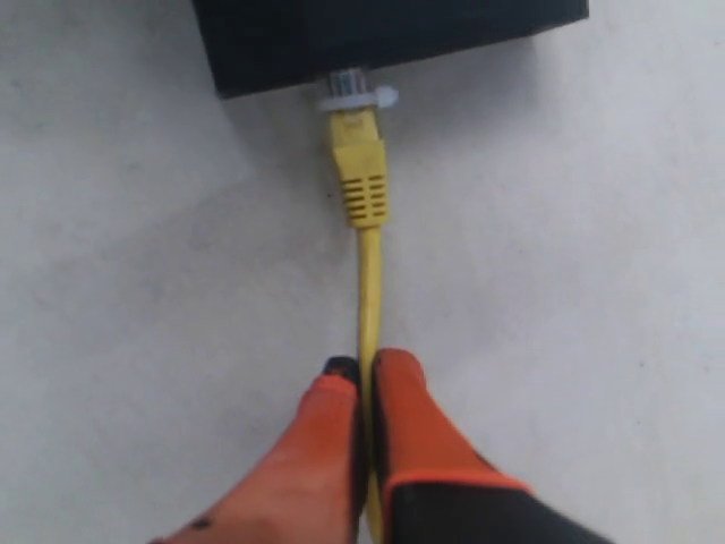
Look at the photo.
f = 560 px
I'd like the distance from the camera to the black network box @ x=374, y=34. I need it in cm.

~10.1 cm

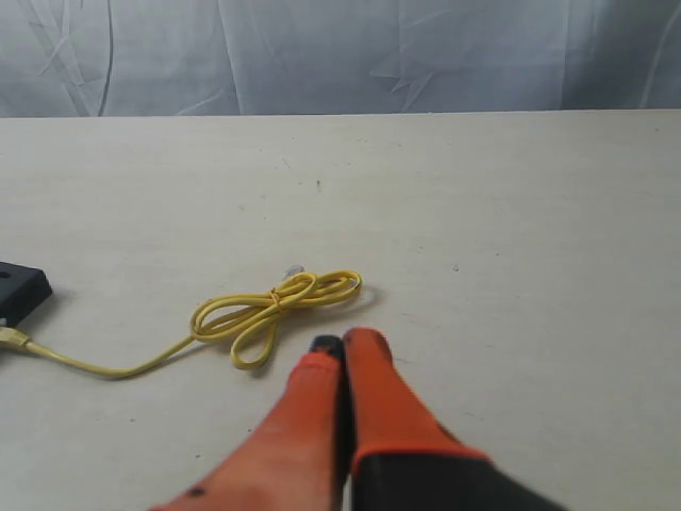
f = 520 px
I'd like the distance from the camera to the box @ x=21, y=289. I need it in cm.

~37.1 cm

